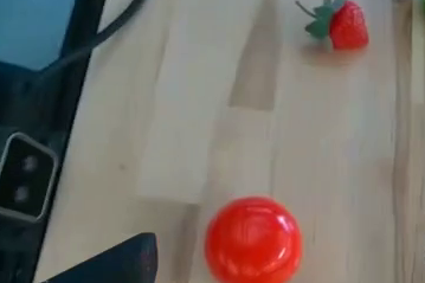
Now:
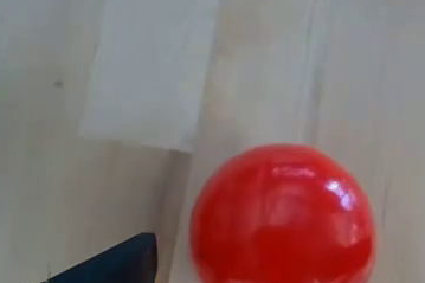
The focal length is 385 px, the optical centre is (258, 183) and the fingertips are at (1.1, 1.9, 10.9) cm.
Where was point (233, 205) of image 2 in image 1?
[227, 230]
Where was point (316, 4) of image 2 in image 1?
[271, 118]
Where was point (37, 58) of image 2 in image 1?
[110, 153]
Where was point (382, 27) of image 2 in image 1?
[308, 130]
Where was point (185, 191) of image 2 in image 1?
[197, 226]
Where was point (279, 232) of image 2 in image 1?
[251, 243]
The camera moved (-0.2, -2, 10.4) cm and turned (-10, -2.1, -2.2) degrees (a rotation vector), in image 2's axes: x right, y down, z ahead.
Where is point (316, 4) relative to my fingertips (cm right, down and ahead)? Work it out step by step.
Same point in image 1: (271, 118)
Lens distortion: small
With the camera's turn undone = (271, 118) rotated by (10, 2.1, 2.2) degrees = (290, 47)
Shift in y = 47 - 4 = 43 px
Pixels from centre = 47 - 183 = -136 px
Depth = (focal length * move down - pixels from centre * move ahead) / shift = (385 * (-2) - (-136) * 10.4) / 43 = (-770 - (-1414.4)) / 43 = 644.4 / 43 = 15.0 cm
Right of the camera = (x - centre x) * depth / focal length = (316 - 258) * 15.0 / 385 = 2.3 cm
Down from the camera = (y - centre y) * depth / focal length = (4 - 183) * 15.0 / 385 = -7.0 cm
Offset = (right, down, depth) - fingertips = (2.3, -7.0, 15.0) - (1.1, 1.9, 10.9) = (1.2, -8.9, 4.1) cm
Would the fingertips close on that exact spot? no
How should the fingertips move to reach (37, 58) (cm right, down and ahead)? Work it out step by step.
Same point in image 1: (110, 153)
Lens distortion: small
With the camera's turn undone = (110, 153) rotated by (10, 2.1, 2.2) degrees = (124, 79)
Shift in x = 124 - 37 = 87 px
Pixels from centre = 124 - 258 = -134 px
Depth = (focal length * move right - pixels from centre * move ahead) / shift = (385 * (-0.2) - (-134) * 10.4) / 87 = (-77 - (-1393.6)) / 87 = 1316.6 / 87 = 15.1 cm
Right of the camera: about -8.8 cm
Down from the camera: about -5.0 cm
Offset = (right, down, depth) - fingertips = (-8.8, -5.0, 15.1) - (1.1, 1.9, 10.9) = (-9.9, -6.9, 4.2) cm
Would the fingertips close on that exact spot? no
